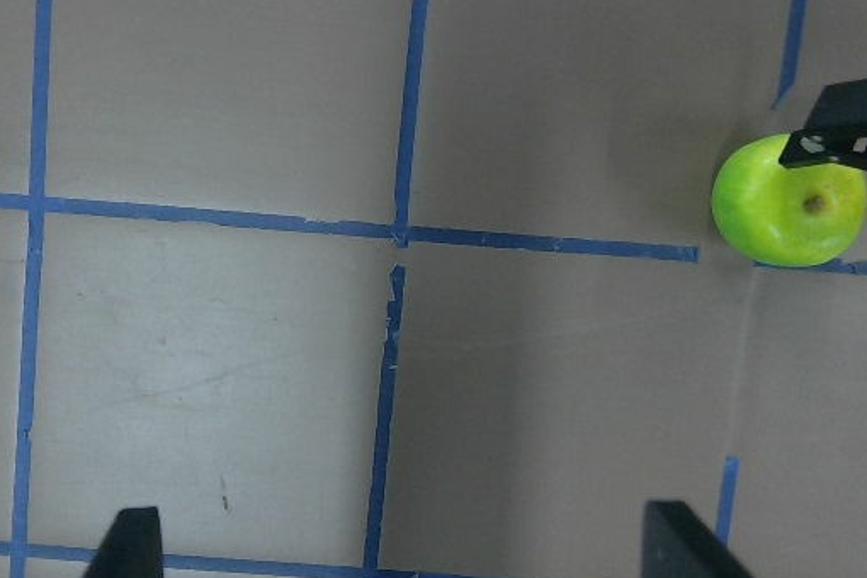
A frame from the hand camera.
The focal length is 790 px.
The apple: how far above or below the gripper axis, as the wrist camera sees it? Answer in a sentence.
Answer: In gripper coordinates, the vertical delta from the gripper's pointing axis to the apple is 1.4 inches up.
